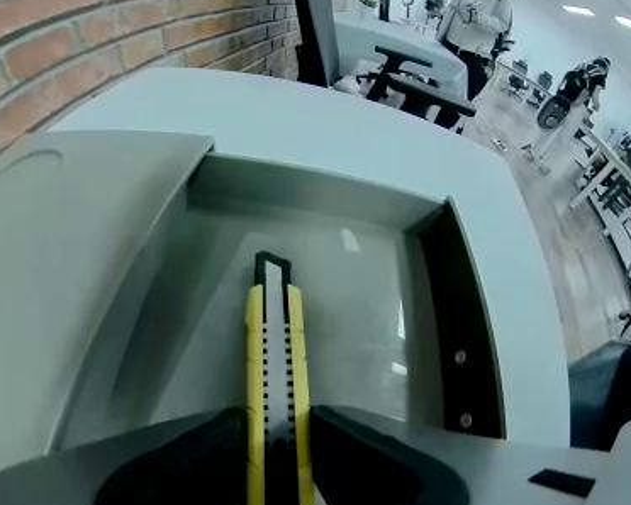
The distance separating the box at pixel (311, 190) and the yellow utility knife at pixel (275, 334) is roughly 97 millimetres.
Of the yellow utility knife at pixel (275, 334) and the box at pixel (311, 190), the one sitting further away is the box.
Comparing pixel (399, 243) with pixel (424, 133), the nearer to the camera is pixel (399, 243).
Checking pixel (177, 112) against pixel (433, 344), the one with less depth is pixel (433, 344).
